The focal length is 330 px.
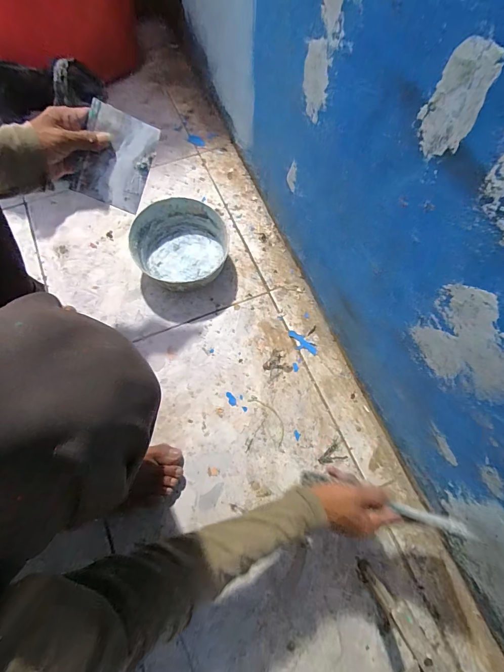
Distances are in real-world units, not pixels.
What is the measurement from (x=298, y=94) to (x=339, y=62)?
4.24 inches

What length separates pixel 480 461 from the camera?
0.383 meters

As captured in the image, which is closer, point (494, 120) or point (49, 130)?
point (494, 120)

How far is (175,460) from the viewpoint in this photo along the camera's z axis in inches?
21.04

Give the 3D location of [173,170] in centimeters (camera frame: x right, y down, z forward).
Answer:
(-18.7, -39.3, 79.1)

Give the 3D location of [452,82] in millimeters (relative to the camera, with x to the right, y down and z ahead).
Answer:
(157, -198, 260)

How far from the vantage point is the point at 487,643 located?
0.478 metres

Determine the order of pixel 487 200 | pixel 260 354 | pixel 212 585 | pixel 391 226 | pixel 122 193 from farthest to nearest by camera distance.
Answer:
pixel 260 354 → pixel 122 193 → pixel 391 226 → pixel 212 585 → pixel 487 200

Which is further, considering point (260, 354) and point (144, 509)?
point (260, 354)

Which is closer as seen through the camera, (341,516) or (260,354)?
(341,516)

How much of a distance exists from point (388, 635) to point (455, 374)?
400 millimetres

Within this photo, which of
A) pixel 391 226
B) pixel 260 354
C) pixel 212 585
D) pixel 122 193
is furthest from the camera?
pixel 260 354

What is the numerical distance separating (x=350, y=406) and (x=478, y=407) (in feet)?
0.837

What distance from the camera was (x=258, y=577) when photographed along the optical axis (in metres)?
0.499

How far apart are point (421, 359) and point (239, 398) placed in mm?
305

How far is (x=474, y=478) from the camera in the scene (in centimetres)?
40.3

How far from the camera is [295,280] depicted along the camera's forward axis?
2.242 feet

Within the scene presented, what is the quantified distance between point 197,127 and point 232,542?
2.991 ft

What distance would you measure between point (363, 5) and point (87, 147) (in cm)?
34.8

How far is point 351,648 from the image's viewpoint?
0.475 meters

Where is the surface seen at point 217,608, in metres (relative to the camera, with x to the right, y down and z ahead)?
(-0.049, 0.392, 0.480)

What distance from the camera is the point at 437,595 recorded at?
50.0 centimetres

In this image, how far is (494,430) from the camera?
1.133 feet
